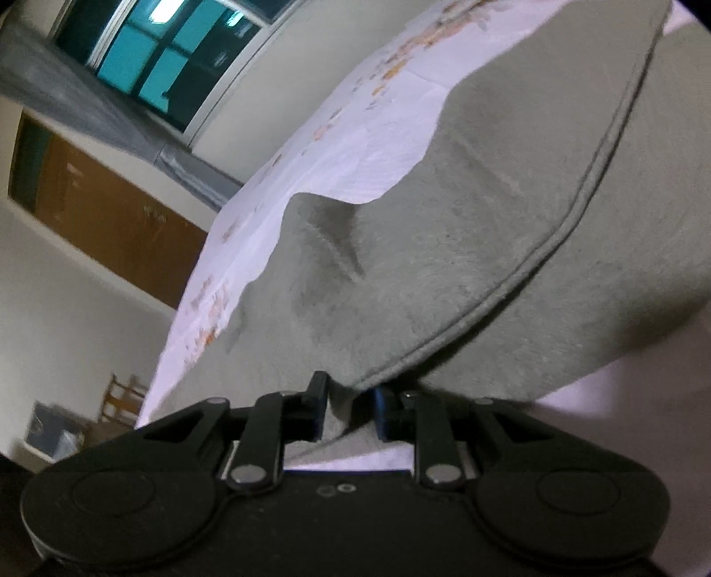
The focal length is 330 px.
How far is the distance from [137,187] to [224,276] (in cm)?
164.2

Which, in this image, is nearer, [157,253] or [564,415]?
[564,415]

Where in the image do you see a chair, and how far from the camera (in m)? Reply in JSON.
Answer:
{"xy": [120, 400], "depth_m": 1.750}

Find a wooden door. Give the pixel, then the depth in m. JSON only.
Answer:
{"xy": [107, 227], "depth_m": 1.851}

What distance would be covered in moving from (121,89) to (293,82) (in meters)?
1.11

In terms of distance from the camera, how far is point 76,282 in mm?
1913

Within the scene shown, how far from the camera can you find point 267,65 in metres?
1.33

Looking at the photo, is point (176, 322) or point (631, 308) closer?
point (631, 308)

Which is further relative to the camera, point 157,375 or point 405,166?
point 157,375

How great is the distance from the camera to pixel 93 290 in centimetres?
201.6

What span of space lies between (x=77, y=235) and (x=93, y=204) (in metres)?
0.38

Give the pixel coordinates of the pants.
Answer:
(467, 249)

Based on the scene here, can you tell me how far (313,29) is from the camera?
47.73 inches

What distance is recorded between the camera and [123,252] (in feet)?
6.63

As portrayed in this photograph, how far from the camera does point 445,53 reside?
1.249 ft

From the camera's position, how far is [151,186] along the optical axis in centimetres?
170.7

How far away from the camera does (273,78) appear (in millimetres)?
1385

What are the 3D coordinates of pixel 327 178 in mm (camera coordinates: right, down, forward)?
(-33, -177, 447)

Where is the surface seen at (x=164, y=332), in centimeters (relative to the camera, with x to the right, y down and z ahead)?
(-149.0, 23.3, 234.9)

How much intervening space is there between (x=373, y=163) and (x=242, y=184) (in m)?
1.66
